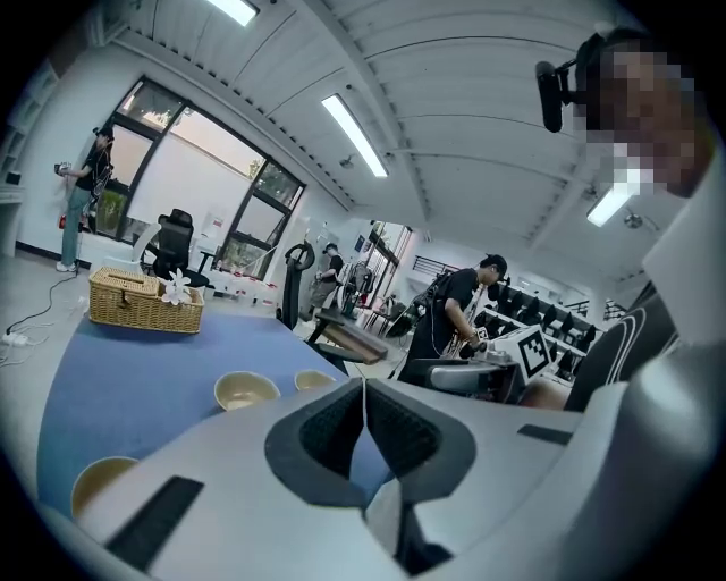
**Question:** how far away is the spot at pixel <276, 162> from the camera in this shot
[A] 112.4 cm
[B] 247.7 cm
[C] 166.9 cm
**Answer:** [B]

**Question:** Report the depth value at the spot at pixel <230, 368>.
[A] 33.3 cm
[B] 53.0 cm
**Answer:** [A]

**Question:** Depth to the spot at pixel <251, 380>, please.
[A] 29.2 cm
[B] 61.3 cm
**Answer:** [A]

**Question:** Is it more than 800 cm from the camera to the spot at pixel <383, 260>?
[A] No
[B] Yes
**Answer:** [A]

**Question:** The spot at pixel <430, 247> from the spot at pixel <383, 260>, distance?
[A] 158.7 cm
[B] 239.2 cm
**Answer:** [A]

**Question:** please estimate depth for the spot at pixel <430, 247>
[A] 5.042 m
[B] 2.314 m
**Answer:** [A]

